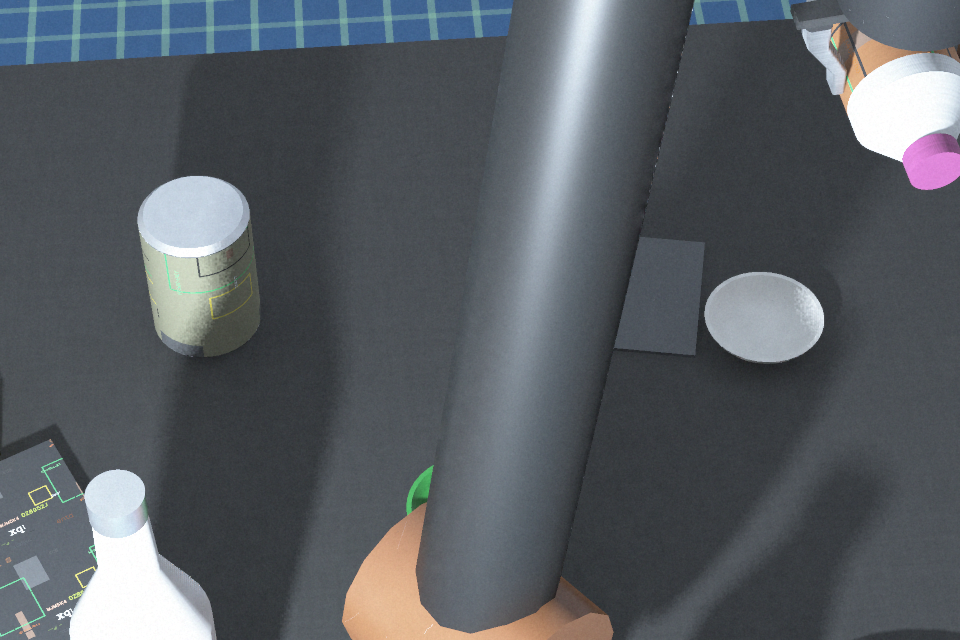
**Between the spot at column 830, row 100 and the can @ column 200, row 265, how far is it?**
About 52 cm.

**Checking: how far is the bottle @ column 903, row 104 from the bowl @ column 764, row 317?**
About 43 cm.

**Could you work out the distance between the spot at column 674, row 117 and the spot at column 419, row 495?**
About 45 cm.

